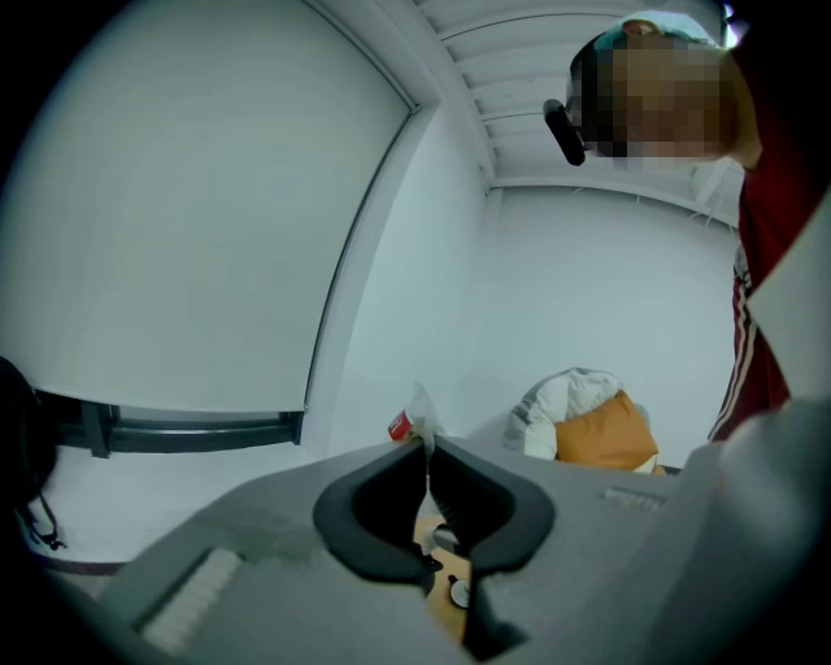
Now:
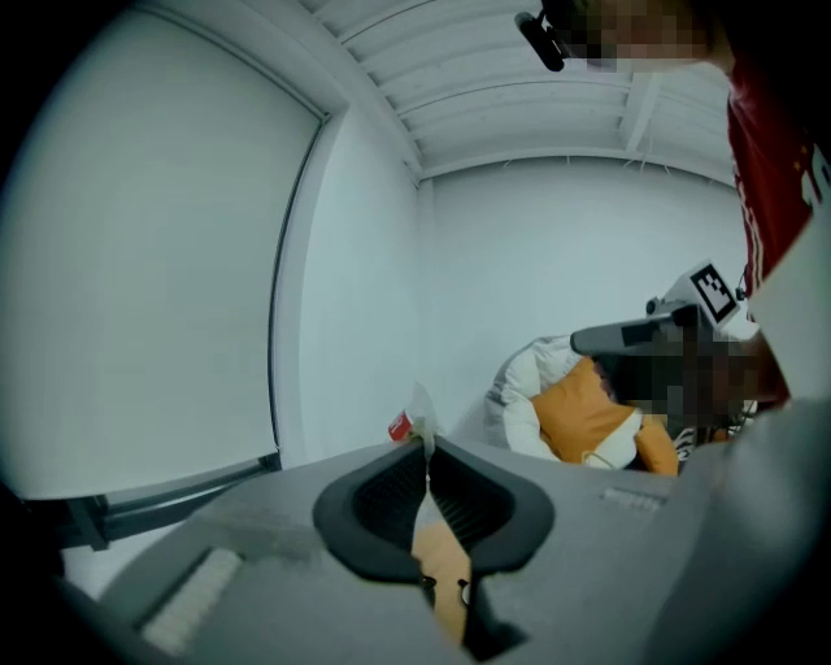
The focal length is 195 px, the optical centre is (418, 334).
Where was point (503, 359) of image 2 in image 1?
[537, 379]
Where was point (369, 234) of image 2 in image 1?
[437, 229]
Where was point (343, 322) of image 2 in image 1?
[398, 306]
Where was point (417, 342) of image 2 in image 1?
[455, 343]
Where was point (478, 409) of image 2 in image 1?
[500, 422]
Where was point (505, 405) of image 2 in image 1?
[529, 424]
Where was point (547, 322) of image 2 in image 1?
[585, 355]
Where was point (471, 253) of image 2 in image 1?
[527, 270]
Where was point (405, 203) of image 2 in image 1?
[473, 207]
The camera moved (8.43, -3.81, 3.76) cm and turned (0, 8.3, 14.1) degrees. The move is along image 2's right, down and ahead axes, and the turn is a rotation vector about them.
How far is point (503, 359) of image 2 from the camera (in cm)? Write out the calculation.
Match in image 1: (537, 379)
Lens distortion: too large to triangulate
Estimated depth ≈ 134.2 cm
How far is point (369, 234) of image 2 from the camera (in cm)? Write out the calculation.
Match in image 1: (437, 229)
Lens distortion: too large to triangulate
Estimated depth ≈ 102.2 cm
